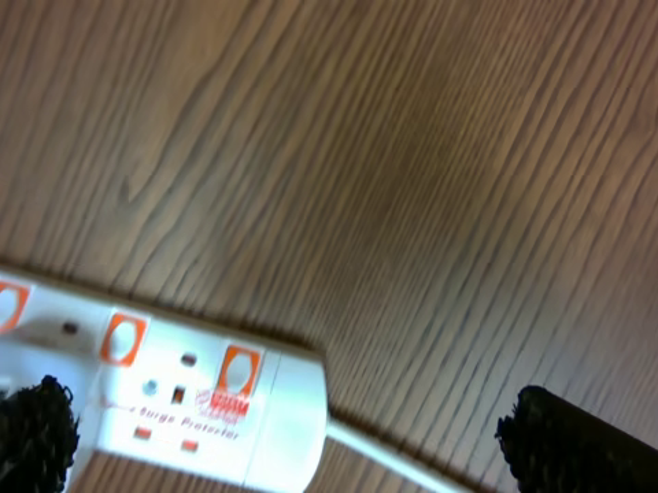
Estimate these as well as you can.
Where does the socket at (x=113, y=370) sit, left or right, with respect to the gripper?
Left
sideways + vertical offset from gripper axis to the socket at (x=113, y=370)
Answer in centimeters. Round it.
Left by 8 centimeters, down by 6 centimeters
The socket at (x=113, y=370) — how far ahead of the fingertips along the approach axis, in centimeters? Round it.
8 centimeters
